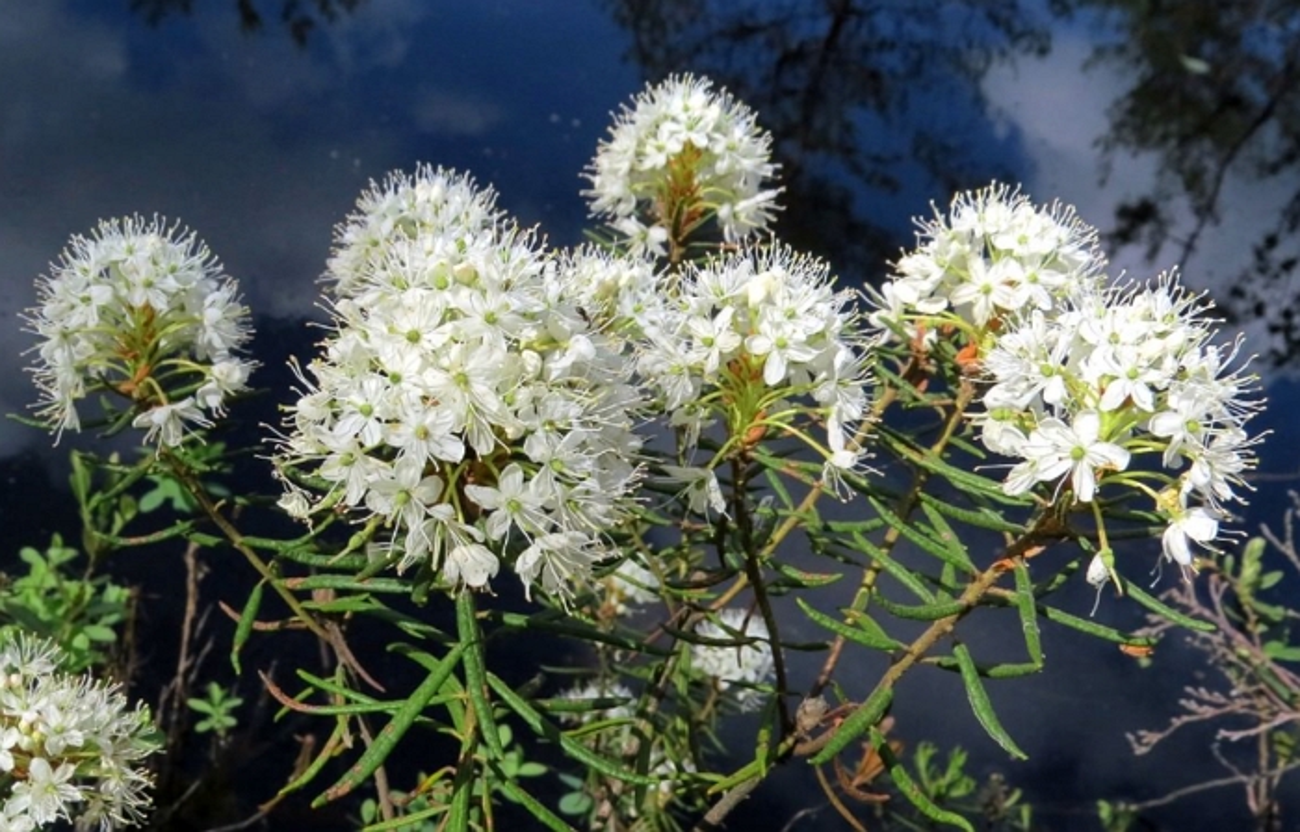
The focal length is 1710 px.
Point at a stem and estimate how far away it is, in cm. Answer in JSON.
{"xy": [892, 532], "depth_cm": 25.7}
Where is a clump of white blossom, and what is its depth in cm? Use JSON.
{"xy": [468, 390], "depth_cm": 20.2}
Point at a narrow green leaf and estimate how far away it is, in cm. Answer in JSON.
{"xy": [582, 632], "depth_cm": 23.6}
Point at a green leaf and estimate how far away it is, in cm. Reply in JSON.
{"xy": [561, 736], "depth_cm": 22.8}
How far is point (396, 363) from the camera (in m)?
0.204
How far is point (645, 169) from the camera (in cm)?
30.4
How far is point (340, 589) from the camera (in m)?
0.231
